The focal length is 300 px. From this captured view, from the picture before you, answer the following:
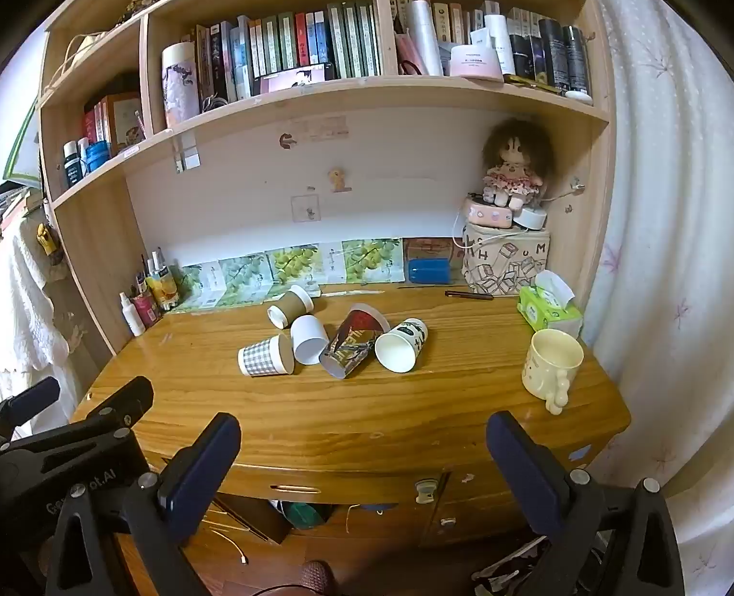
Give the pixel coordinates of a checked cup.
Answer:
(266, 356)

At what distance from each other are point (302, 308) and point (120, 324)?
55.7 cm

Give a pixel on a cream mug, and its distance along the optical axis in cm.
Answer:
[553,367], 35.4 cm

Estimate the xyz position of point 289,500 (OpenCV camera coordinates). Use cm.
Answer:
(-14.3, 36.4, 43.2)

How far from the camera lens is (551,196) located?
1.849 feet

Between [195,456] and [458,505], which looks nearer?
[195,456]

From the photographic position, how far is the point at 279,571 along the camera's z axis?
648 mm

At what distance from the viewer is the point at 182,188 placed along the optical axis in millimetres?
672

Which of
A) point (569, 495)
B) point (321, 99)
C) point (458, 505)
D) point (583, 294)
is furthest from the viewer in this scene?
point (321, 99)

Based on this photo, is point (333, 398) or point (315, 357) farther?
point (315, 357)

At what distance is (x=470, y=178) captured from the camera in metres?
0.667

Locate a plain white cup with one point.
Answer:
(310,339)

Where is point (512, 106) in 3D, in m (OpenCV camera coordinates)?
(0.318, -0.433, 0.497)

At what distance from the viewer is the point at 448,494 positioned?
400 millimetres

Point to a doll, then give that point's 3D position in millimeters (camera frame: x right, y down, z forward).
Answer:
(514,180), at (320, -266, 559)

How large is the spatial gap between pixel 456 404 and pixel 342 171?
56.7 centimetres

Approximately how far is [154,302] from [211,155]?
453mm

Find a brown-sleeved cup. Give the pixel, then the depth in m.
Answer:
[290,305], 0.617 m

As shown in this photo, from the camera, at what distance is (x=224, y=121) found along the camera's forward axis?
58.8 centimetres

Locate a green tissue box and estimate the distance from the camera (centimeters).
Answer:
[548, 307], 50.0 centimeters

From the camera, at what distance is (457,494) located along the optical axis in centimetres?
40.1

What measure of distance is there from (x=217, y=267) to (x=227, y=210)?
18.1 centimetres

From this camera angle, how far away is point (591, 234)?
444 mm
